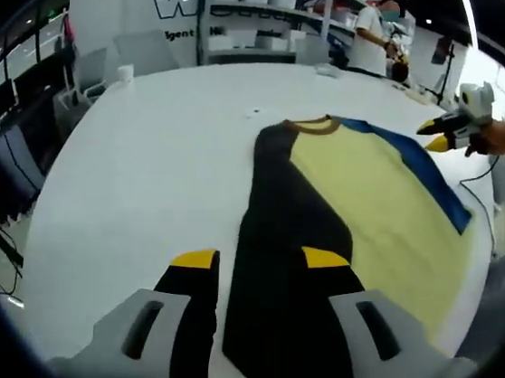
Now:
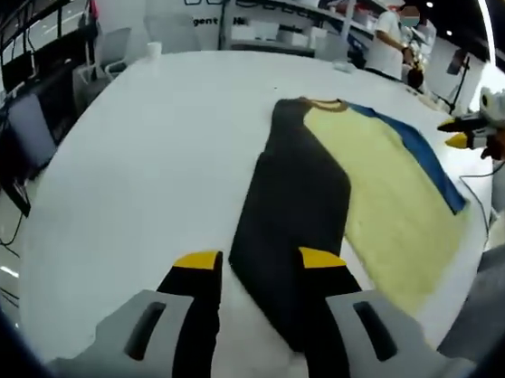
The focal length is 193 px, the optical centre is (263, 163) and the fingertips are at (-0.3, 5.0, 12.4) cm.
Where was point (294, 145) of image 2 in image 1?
[282, 194]
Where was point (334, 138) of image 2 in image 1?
[328, 171]
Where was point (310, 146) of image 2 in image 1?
[301, 191]
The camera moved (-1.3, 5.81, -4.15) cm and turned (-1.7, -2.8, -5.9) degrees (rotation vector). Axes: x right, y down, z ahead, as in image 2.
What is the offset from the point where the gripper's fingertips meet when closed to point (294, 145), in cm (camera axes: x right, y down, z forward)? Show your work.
In image 1: (282, 194)
Lens distortion: small
With the camera's turn undone = (282, 194) rotated by (1.7, 2.8, 5.9) degrees = (288, 191)
Shift in y = 191 - 145 = 46 px
Pixels from centre = 191 - 163 = 28 px
Depth = (focal length · move down - pixels from centre · move ahead) / shift = (193 · 5.81 - 28 · (-4.15)) / 46 = (1121.33 - (-116.2)) / 46 = 1237.53 / 46 = 26.9 cm
Right of the camera = (x - centre x) · depth / focal length = (294 - 263) · 26.9 / 193 = 4.3 cm
Down from the camera = (y - centre y) · depth / focal length = (145 - 163) · 26.9 / 193 = -2.5 cm
From the fingertips = (right, down, depth) - fingertips = (4.3, -2.5, 26.9) - (-0.3, 5.0, 12.4) = (4.6, -7.5, 14.5) cm
Between the fingers? no
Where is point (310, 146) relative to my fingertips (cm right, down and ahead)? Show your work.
In image 1: (301, 191)
Lens distortion: small
With the camera's turn undone = (301, 191) rotated by (1.7, 2.8, 5.9) degrees = (308, 190)
Shift in y = 190 - 146 = 44 px
Pixels from centre = 190 - 163 = 27 px
Depth = (focal length · move down - pixels from centre · move ahead) / shift = (193 · 5.81 - 27 · (-4.15)) / 44 = (1121.33 - (-112.05)) / 44 = 1233.38 / 44 = 28.0 cm
Right of the camera ≈ 7.0 cm
Down from the camera ≈ -2.5 cm
From the fingertips = (right, down, depth) - fingertips = (7.0, -2.5, 28.0) - (-0.3, 5.0, 12.4) = (7.3, -7.5, 15.6) cm
Between the fingers? no
